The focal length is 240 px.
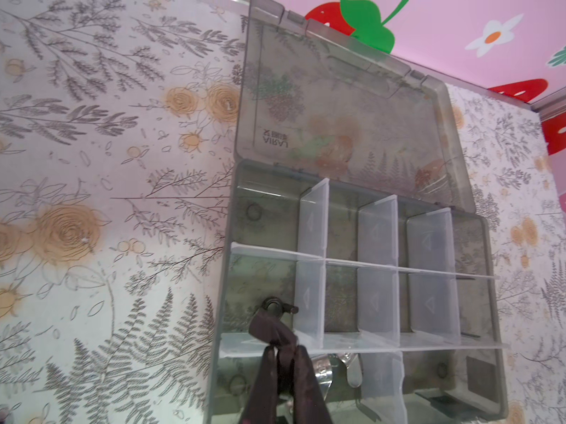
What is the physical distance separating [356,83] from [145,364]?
36.3cm

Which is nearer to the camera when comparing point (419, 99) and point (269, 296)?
point (269, 296)

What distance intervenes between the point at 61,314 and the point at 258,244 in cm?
15.3

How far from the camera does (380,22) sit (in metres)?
0.337

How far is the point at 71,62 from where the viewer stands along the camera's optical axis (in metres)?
0.210

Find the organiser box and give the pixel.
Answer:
(471, 250)

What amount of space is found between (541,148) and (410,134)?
34.3 centimetres

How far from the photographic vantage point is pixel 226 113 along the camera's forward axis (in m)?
0.248

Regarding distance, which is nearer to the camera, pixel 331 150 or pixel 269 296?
pixel 269 296

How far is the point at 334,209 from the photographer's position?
266 mm

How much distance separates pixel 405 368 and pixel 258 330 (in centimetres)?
23.8

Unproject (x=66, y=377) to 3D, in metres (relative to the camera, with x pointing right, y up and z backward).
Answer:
(-0.153, -0.109, -0.165)

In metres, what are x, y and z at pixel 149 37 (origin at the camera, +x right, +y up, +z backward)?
(-0.128, 0.157, -0.238)

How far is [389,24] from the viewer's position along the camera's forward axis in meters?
0.340

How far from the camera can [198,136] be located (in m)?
0.233

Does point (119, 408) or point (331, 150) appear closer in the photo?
point (119, 408)

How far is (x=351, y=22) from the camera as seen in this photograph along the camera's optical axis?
335 mm

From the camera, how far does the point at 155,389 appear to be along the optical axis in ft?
0.591

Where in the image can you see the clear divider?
(310, 293)
